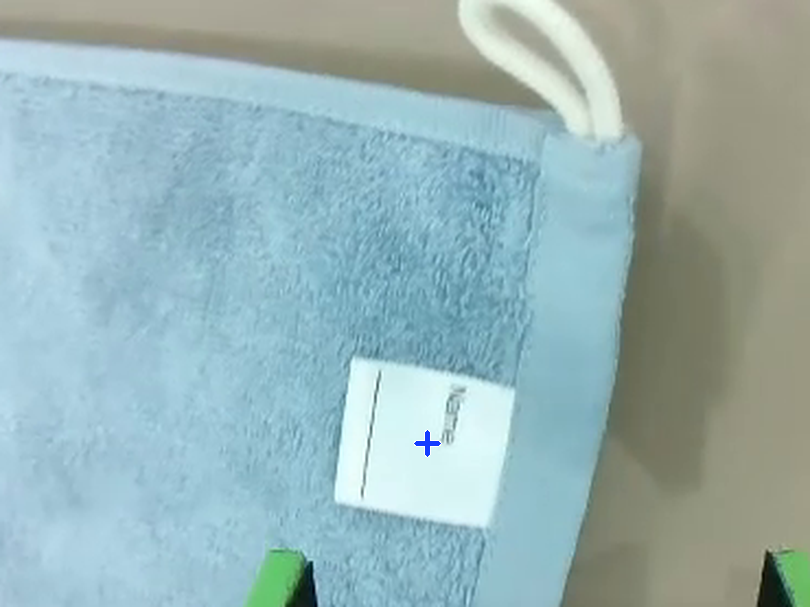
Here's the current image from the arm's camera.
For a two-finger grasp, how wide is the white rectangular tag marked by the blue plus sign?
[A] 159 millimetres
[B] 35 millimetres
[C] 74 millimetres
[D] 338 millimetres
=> B
